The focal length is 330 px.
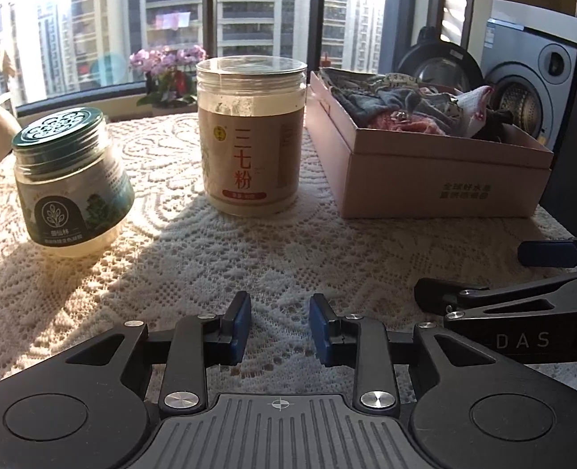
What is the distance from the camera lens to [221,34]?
1779 mm

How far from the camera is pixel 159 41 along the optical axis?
1.743 metres

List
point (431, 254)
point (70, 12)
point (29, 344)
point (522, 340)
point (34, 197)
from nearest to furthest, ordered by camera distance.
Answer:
point (522, 340) → point (29, 344) → point (34, 197) → point (431, 254) → point (70, 12)

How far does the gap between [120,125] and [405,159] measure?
35.7 cm

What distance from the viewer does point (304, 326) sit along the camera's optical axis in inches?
6.57

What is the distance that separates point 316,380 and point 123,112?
6.775 ft

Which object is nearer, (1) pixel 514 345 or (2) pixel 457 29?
(1) pixel 514 345

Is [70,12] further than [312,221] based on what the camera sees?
Yes

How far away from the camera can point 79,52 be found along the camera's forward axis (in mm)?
1624

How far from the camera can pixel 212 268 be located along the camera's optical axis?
196 millimetres

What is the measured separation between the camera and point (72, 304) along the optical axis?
0.530 feet

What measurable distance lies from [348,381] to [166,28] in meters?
2.221

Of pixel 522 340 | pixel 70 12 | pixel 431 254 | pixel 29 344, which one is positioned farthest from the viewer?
pixel 70 12

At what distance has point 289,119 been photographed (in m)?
0.202

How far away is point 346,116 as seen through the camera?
215 millimetres

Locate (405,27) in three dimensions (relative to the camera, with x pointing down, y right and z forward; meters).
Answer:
(-1.446, 0.841, 1.914)

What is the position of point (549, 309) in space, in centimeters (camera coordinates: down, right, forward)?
(2.8, 9.4, 9.0)

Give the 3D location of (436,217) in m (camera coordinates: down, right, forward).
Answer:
(-0.013, 0.115, 0.242)

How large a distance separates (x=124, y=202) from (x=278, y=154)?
10.7 centimetres

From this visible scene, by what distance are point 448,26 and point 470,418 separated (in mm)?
2266

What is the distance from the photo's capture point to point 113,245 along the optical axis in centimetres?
20.4

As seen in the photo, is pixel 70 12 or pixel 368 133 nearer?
pixel 368 133

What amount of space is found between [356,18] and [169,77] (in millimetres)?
1339
